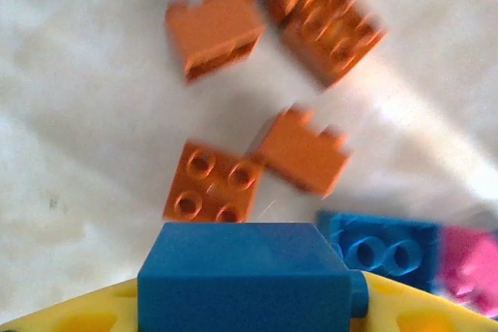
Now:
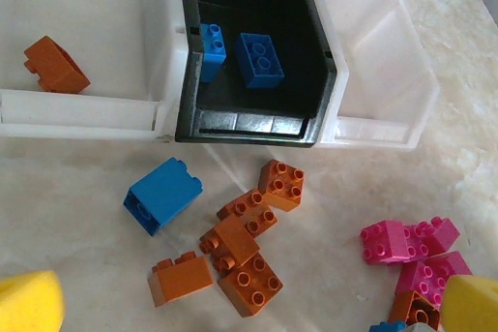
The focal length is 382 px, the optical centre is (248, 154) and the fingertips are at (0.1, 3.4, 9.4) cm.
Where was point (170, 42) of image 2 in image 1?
out of view
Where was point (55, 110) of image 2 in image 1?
out of view
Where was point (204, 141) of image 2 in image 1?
out of view
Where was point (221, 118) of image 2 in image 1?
out of view
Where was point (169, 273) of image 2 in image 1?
[188, 19]
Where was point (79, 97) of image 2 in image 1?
out of view
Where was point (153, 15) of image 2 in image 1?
out of view
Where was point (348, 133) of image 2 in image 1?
out of view
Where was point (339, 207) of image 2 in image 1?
out of view
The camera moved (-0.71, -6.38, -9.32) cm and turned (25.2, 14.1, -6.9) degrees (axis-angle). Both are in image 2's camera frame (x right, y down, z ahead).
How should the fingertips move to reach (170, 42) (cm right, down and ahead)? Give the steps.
Match in image 1: out of view, so can't triangulate
Depth by eye ≈ 24.7 cm
Right of the camera = (x - centre x) × depth / focal length = (170 - 248) × 24.7 / 382 = -5.0 cm
Down from the camera = (y - centre y) × depth / focal length = (42 - 154) × 24.7 / 382 = -7.2 cm
From the fingertips = (right, down, depth) - fingertips = (-5.0, -7.2, 24.7) - (0.1, 3.4, 9.4) = (-5.1, -10.6, 15.3) cm
Is that point where the fingertips would close? no
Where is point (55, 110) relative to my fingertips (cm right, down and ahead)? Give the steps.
Match in image 1: out of view, so can't triangulate
Depth by eye ≈ 23.3 cm
Right of the camera = (x - centre x) × depth / focal length = (55 - 248) × 23.3 / 382 = -11.8 cm
Down from the camera = (y - centre y) × depth / focal length = (110 - 154) × 23.3 / 382 = -2.7 cm
From the fingertips = (right, down, depth) - fingertips = (-11.8, -2.7, 23.3) - (0.1, 3.4, 9.4) = (-11.9, -6.1, 13.9) cm
Is that point where the fingertips would close? no
